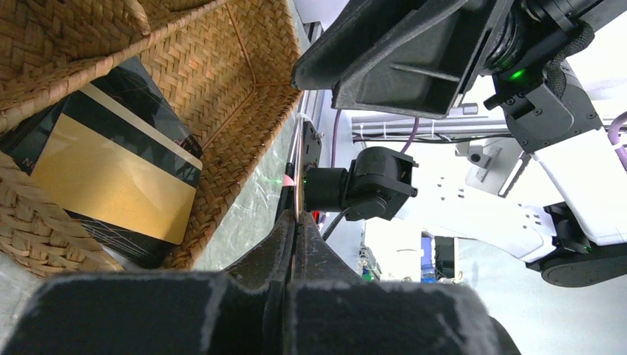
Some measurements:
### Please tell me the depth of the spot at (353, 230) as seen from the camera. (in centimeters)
79.0 centimetres

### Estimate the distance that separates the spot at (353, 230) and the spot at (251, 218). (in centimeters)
48.3 centimetres

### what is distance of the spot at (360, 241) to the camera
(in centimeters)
87.9 centimetres

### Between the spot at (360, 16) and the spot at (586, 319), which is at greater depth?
the spot at (586, 319)

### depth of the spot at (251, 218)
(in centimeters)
34.4 centimetres

